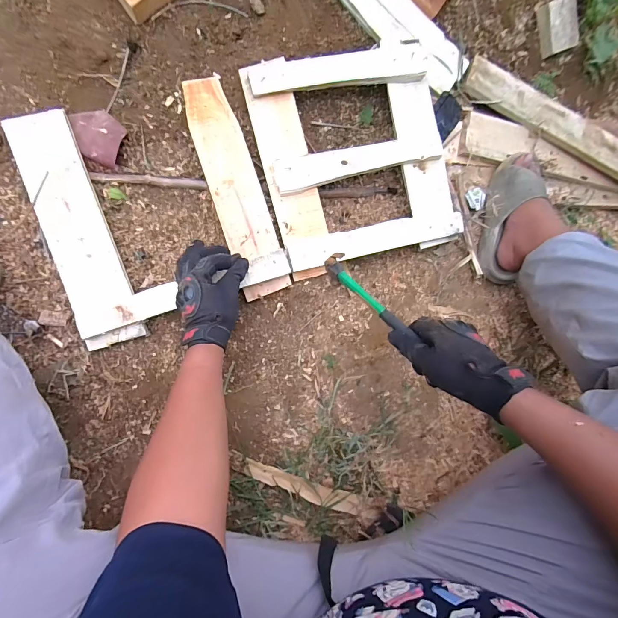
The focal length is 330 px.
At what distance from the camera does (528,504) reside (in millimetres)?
373

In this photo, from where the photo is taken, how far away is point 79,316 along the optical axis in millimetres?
526

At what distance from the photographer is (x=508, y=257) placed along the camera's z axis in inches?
26.37

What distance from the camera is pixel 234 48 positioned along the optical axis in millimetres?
621

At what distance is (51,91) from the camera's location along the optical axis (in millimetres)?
563

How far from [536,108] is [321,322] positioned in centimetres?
70.3

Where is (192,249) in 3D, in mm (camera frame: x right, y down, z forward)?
(-183, -93, 525)

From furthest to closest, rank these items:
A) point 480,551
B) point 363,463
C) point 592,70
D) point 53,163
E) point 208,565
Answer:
1. point 592,70
2. point 53,163
3. point 363,463
4. point 480,551
5. point 208,565

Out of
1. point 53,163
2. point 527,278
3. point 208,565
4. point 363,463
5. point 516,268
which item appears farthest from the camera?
point 516,268

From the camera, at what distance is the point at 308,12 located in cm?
64.9

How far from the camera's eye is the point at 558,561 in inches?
13.22

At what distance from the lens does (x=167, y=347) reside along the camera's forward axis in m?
0.570

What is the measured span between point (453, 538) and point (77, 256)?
0.670 meters

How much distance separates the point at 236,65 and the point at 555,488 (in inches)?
31.60

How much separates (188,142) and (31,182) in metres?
0.257

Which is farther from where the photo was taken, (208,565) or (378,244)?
(378,244)

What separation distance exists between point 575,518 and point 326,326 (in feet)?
1.353

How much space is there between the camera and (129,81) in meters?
0.582

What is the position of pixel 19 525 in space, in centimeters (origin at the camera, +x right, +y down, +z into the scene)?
(-25.8, 19.3, 29.8)

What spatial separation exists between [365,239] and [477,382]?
1.140 feet

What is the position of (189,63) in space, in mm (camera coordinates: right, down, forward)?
(-215, -441, 600)

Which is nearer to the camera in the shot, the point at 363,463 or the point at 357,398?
the point at 363,463

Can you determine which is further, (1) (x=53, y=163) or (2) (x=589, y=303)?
(1) (x=53, y=163)
